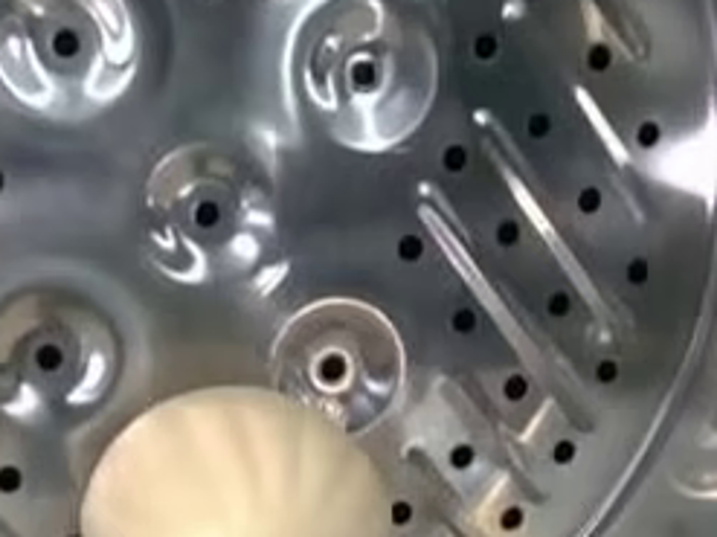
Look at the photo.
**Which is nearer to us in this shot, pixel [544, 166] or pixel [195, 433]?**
Between pixel [195, 433] and pixel [544, 166], the nearer to the camera turns out to be pixel [195, 433].

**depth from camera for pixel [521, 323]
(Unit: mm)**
Pixel [521, 323] is at a depth of 266 mm.

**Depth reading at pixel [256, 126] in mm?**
Looking through the camera, pixel [256, 126] is about 234 mm away.

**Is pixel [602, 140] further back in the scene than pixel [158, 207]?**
Yes.

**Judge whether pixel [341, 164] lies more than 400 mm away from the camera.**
No.

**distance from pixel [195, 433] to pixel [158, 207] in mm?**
The vector from pixel [195, 433] to pixel [158, 207] has a length of 55 mm.

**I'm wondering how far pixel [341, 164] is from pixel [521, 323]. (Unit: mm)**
The distance from pixel [521, 323] to pixel [341, 164] is 66 mm.

